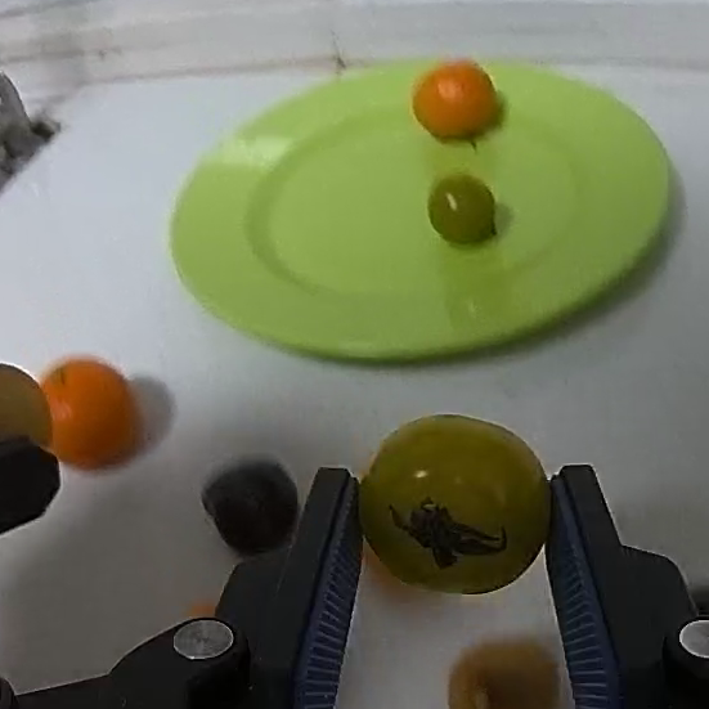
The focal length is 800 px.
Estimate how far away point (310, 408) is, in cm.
27.1
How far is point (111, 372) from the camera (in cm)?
25.8
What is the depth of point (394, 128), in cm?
40.2
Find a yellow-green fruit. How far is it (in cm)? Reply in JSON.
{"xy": [456, 517], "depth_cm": 11.2}
